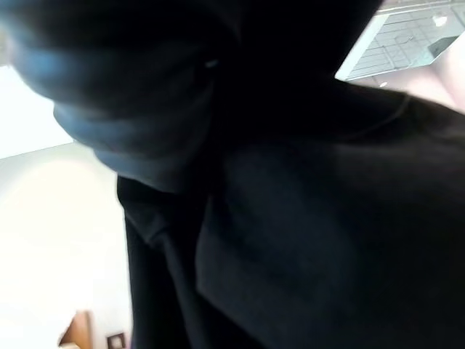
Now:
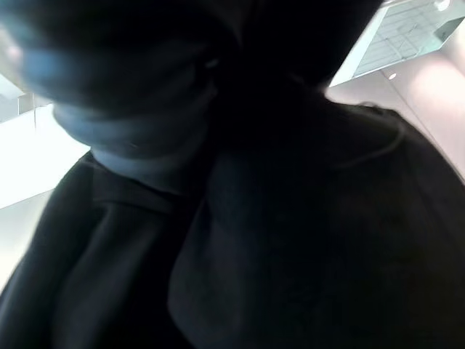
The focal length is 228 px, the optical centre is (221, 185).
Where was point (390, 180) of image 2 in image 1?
moved
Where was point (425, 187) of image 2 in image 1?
moved
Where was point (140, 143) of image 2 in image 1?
on the gripper
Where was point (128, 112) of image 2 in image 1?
on the gripper
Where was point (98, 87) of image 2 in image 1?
on the gripper
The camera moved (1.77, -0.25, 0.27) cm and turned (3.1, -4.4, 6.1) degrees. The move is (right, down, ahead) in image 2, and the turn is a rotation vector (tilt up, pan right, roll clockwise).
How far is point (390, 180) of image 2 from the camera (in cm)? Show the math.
Match in image 1: it moved, so can't triangulate
Depth by eye ≈ 7.8 cm
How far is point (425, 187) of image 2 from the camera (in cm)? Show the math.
Match in image 1: it moved, so can't triangulate
Depth by eye ≈ 7.7 cm
